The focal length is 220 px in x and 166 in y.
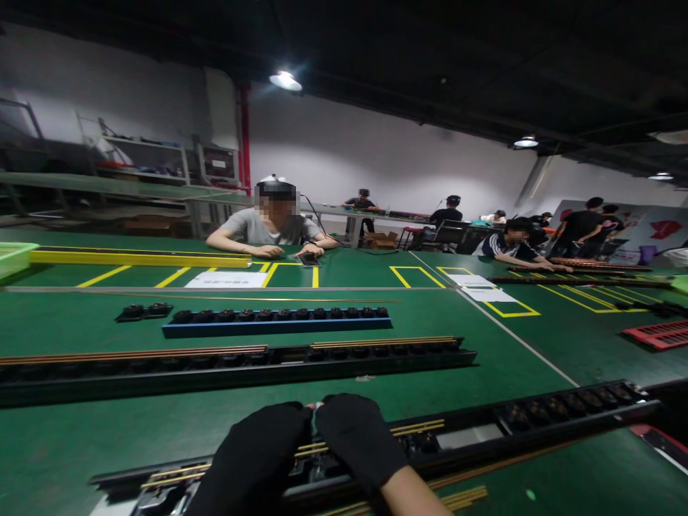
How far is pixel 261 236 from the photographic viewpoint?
145.3 cm

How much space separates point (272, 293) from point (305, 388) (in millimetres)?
389

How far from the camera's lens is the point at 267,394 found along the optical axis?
44.6 centimetres

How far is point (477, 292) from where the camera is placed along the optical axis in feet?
2.980

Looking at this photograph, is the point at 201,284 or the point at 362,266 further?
the point at 362,266

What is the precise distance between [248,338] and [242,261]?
0.525 meters

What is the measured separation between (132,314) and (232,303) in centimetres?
20.6

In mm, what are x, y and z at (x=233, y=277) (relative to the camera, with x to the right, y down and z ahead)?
(-399, 97, 940)

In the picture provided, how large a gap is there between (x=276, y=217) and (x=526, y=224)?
1845 mm

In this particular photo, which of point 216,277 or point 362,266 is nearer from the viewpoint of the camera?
point 216,277

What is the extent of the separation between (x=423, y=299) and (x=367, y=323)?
0.962 feet

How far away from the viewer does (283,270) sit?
1.038 metres

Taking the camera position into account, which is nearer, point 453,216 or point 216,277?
point 216,277

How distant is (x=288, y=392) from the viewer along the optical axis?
451 millimetres

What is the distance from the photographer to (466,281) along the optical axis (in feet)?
3.366

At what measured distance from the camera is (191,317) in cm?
61.1

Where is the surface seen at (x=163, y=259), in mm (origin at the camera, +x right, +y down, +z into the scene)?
(-667, 7, 1010)

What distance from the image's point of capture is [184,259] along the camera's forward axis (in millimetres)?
1005

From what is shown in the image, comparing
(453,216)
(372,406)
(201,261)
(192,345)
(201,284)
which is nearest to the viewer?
(372,406)

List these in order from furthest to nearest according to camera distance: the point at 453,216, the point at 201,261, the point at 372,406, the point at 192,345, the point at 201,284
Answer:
the point at 453,216
the point at 201,261
the point at 201,284
the point at 192,345
the point at 372,406

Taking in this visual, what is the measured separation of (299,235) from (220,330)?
1.065 m

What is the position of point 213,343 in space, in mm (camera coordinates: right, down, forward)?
(-295, 268, 601)

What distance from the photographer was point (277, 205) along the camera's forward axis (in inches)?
53.57
